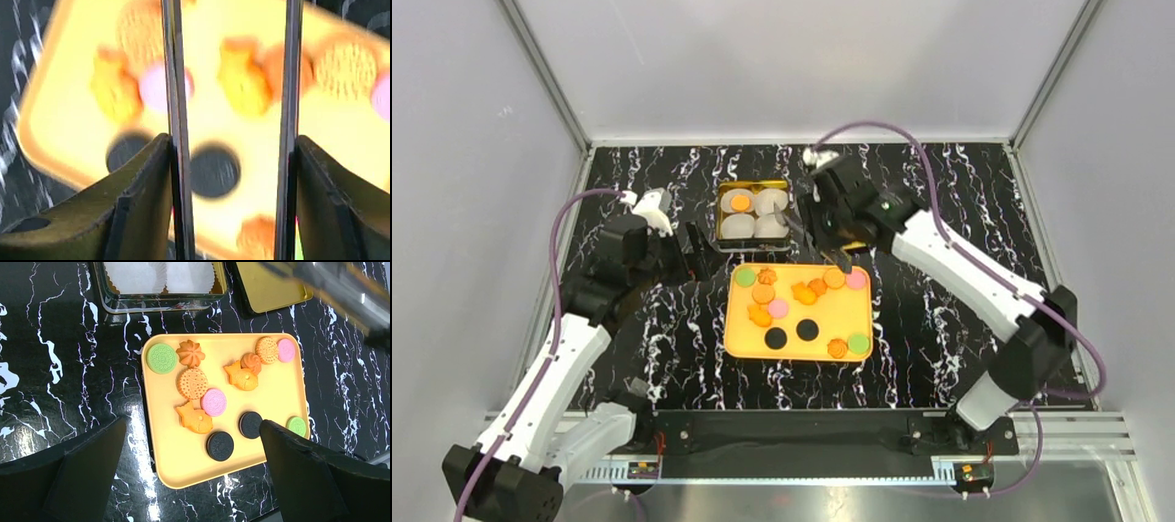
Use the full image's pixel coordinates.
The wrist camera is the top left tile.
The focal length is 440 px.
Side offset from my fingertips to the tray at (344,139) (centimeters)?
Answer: 8.7 cm to the right, approximately.
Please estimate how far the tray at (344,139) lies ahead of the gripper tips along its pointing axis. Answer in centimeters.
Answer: 10.9 cm or so.
